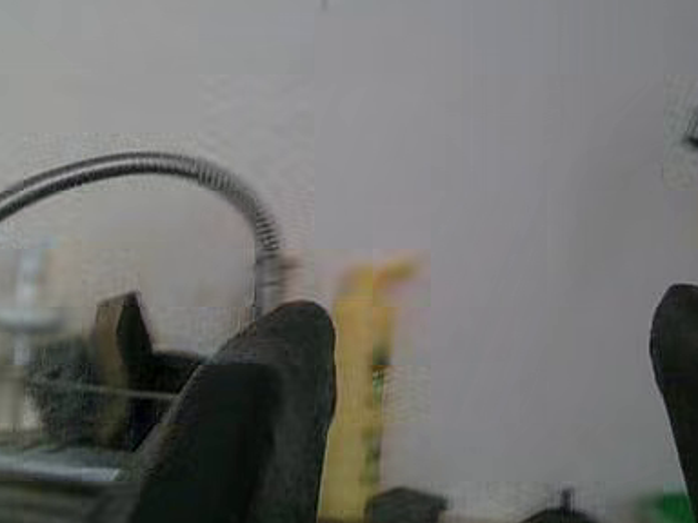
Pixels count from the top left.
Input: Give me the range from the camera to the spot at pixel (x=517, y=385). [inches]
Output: About 21.8 inches.
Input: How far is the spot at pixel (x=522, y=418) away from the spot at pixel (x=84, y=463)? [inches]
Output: About 13.0 inches.
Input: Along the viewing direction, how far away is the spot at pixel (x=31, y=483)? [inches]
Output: About 22.8 inches.
